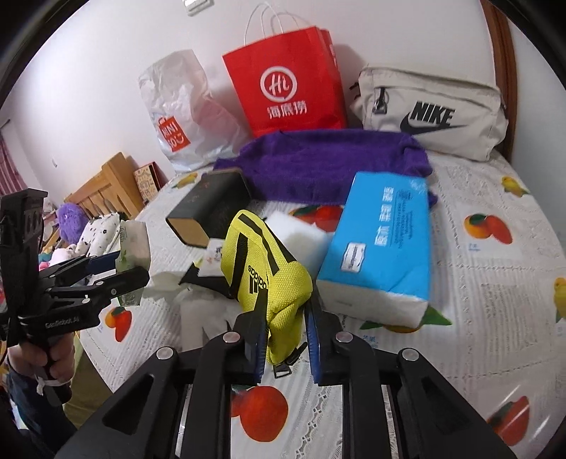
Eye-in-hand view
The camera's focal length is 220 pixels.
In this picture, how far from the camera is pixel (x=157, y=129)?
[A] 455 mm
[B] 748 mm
[A]
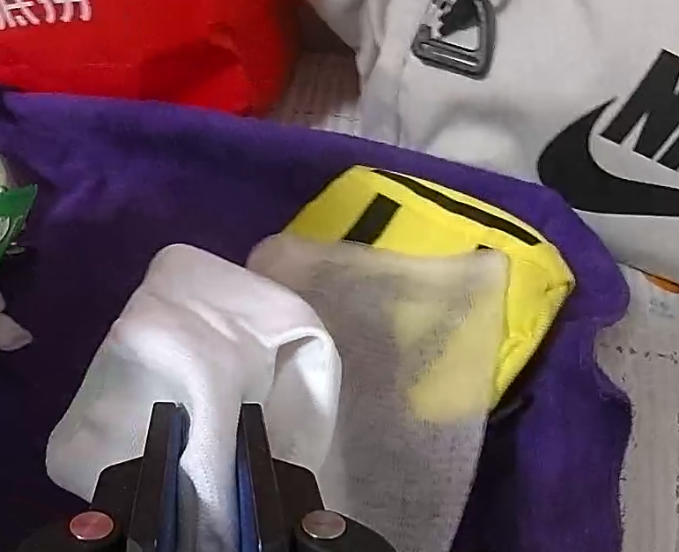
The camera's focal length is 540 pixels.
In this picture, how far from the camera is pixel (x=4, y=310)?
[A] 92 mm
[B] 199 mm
[B]
